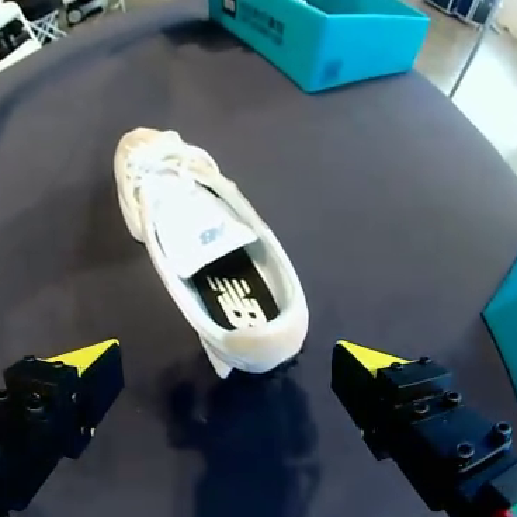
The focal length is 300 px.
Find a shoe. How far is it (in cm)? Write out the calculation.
Location: (229, 243)
Edges: (160, 276), (257, 217)
Size in the image = sqrt((257 - 160)^2 + (276 - 217)^2) = 114 px
True size: about 8.5 cm
Distance from the camera = focal length * true size / size in the image = 300 * 8.5 / 114 = 22.4 cm
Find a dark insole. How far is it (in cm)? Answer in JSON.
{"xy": [239, 301], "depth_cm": 24.3}
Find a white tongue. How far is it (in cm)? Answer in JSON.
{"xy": [198, 229], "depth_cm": 21.5}
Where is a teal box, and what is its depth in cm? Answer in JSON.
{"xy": [351, 34], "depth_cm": 33.2}
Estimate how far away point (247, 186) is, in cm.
34.3
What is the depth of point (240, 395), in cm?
24.7
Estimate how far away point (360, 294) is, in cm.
28.6
